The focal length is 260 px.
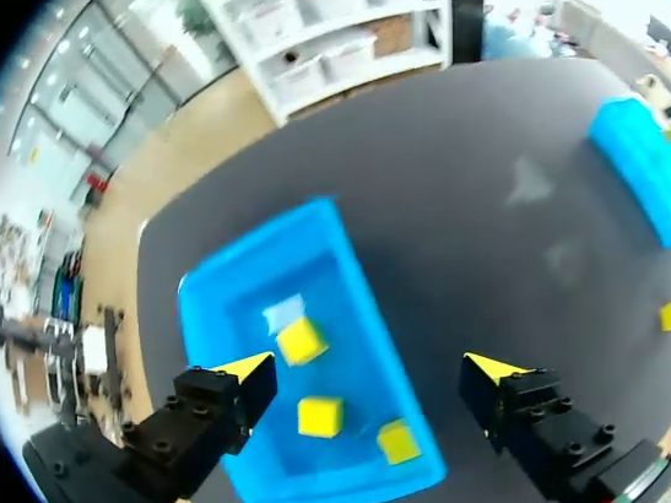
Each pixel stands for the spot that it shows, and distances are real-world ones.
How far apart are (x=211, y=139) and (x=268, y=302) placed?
1949mm

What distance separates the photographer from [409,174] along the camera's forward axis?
0.882 feet

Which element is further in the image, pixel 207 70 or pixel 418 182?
pixel 207 70

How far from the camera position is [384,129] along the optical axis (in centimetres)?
30.3

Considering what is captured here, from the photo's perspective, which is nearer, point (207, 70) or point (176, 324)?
point (176, 324)

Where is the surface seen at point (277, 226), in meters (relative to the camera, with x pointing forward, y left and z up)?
(0.207, 0.047, 0.021)

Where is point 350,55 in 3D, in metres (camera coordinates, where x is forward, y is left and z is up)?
(1.094, -0.040, 1.050)

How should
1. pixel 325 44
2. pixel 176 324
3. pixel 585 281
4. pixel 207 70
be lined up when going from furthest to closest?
pixel 207 70
pixel 325 44
pixel 176 324
pixel 585 281

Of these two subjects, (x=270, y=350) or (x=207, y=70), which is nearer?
(x=270, y=350)

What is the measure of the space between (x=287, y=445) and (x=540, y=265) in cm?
31.2

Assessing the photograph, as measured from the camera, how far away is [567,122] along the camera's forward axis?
0.758 feet

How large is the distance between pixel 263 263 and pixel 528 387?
0.23 m

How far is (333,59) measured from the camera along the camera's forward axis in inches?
43.16

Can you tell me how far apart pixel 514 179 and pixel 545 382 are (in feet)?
0.83

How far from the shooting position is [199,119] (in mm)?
1965

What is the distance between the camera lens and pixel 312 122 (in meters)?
0.35

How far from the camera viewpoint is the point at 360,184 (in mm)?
282

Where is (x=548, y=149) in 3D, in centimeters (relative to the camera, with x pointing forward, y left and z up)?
(22.8, -26.7, 13.9)

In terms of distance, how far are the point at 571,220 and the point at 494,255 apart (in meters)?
0.11

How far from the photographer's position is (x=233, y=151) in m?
1.55

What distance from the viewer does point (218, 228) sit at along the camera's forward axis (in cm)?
32.7

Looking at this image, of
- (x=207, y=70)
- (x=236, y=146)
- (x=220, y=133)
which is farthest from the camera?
(x=207, y=70)

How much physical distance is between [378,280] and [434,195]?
0.11m
